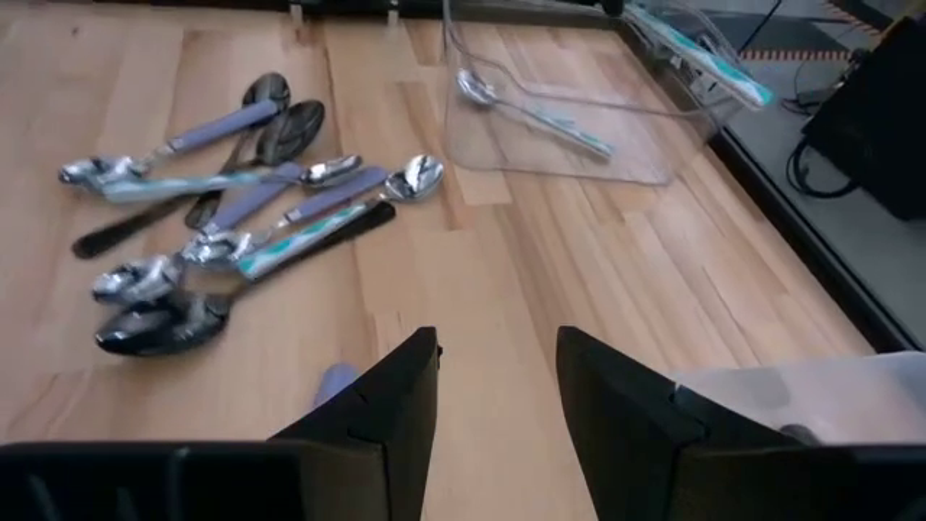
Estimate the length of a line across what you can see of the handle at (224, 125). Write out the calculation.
Actual size ≈ 9.0 cm
Opposite edges: (171, 148), (276, 104)
Size in pixels = √((276 - 171)² + (148 - 104)²) = 114 px
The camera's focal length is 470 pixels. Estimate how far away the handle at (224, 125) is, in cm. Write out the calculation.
Distance = focal length · actual size / size in pixels = 470 · 9.0 / 114 = 37.1 cm
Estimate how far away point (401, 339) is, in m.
0.308
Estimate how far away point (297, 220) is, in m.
0.341
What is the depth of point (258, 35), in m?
0.490
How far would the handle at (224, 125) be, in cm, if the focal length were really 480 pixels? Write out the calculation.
Distance = focal length · actual size / size in pixels = 480 · 9.0 / 114 = 37.9 cm
